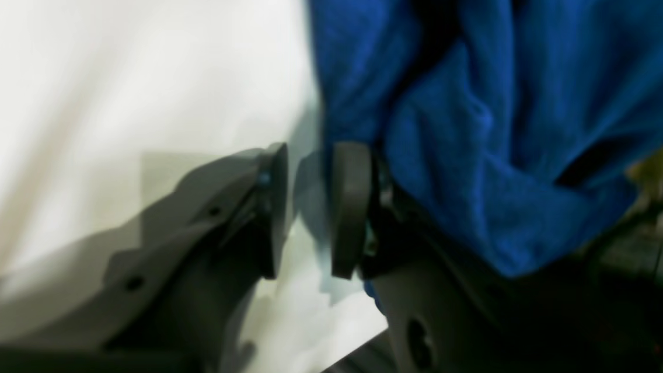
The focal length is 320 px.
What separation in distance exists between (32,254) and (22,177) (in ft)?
0.068

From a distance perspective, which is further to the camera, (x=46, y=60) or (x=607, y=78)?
(x=607, y=78)

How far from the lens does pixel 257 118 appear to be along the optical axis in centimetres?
11.0

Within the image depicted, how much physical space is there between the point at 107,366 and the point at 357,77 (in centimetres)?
10.1

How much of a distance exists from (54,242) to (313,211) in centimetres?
8.7

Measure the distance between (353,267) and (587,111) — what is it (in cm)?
10.9

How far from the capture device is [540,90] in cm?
11.8

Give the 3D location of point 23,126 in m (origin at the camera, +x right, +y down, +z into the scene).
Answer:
(-0.073, -0.014, 0.071)

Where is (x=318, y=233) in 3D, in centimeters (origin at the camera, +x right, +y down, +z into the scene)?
(-0.6, 2.1, 14.4)

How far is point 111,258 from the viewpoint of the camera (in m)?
0.092

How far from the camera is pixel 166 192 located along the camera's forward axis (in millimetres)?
97

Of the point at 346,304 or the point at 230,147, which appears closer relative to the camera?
the point at 230,147

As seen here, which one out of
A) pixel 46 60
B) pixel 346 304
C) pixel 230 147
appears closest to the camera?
pixel 46 60

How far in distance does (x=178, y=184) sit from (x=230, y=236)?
0.035 meters

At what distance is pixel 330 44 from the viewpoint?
109mm

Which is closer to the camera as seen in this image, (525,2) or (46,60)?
(46,60)

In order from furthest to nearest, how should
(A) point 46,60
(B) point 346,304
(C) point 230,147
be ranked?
1. (B) point 346,304
2. (C) point 230,147
3. (A) point 46,60

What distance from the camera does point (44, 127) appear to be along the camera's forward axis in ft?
0.242

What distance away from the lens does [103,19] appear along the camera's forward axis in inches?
3.01

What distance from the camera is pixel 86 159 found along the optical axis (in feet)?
0.267

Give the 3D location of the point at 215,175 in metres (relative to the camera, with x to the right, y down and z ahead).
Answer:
(-0.039, -0.004, 0.106)

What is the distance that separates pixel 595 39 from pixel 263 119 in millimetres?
126

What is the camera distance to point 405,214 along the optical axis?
85mm
